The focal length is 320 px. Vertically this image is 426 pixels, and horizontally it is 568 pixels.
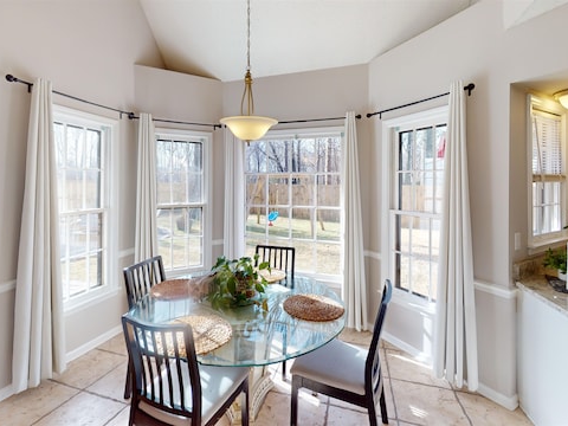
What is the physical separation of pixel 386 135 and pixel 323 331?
7.15 feet

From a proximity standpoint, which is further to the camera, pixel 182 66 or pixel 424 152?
pixel 182 66

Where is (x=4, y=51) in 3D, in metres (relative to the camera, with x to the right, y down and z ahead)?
(-2.00, -1.15, 2.19)

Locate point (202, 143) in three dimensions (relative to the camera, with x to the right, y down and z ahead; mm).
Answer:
(-1004, -849, 3878)

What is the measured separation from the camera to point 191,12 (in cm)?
341

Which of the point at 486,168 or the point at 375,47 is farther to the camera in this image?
the point at 375,47

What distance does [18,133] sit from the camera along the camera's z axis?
231 centimetres

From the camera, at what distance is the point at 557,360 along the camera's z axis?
198cm

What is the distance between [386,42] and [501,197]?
6.13 ft

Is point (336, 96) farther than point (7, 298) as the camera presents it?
Yes

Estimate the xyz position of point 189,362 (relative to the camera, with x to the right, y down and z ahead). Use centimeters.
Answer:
(-44, 69, 146)

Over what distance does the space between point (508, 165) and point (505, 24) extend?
967 millimetres

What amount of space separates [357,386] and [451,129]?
192 cm

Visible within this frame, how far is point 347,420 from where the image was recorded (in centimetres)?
216

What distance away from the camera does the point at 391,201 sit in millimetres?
3311

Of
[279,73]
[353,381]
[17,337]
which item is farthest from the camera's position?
[279,73]

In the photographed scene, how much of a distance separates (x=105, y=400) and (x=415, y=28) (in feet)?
13.3

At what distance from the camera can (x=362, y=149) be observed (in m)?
3.46

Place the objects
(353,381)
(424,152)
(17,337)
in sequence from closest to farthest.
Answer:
(353,381) → (17,337) → (424,152)

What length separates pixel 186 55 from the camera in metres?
3.81

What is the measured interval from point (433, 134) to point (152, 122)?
281cm

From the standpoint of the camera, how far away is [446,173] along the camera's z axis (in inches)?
99.6

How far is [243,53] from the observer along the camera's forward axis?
3.67 metres
